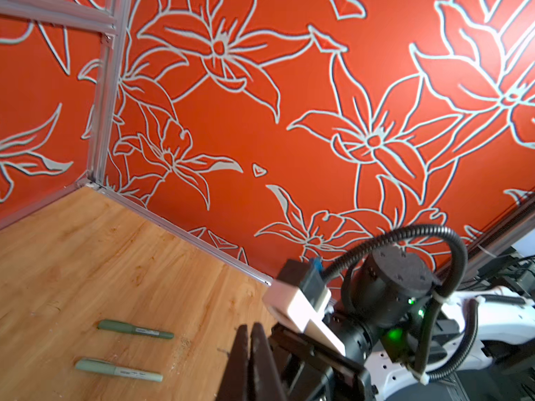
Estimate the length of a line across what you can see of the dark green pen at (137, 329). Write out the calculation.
Actual size ~ 13.6 cm
Edge pixels: (99, 323), (173, 335)
Size in pixels = sqrt((173 - 99)**2 + (335 - 323)**2) = 75 px
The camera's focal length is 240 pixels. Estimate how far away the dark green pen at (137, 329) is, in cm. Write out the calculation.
Depth = focal length * actual size / size in pixels = 240 * 13.6 / 75 = 43.5 cm
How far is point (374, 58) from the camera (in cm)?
47.4
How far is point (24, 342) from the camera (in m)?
0.37
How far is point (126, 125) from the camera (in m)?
0.65
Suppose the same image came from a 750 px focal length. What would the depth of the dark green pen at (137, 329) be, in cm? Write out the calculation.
Depth = focal length * actual size / size in pixels = 750 * 13.6 / 75 = 136.0 cm
